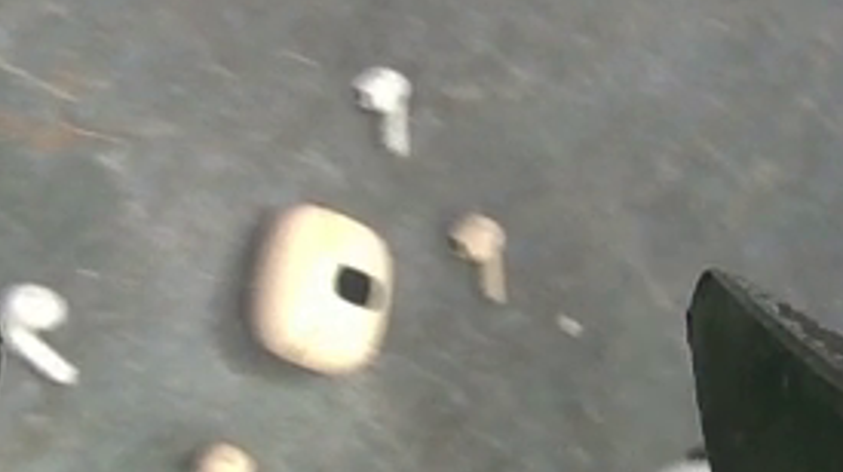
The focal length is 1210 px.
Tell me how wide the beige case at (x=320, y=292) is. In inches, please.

1.8 inches, roughly.

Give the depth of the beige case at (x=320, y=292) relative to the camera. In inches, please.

15.3 inches.

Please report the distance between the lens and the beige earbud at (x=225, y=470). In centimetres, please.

Depth: 36.4 centimetres.

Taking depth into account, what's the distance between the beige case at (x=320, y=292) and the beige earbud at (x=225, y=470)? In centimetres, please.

Close to 6.3 centimetres.

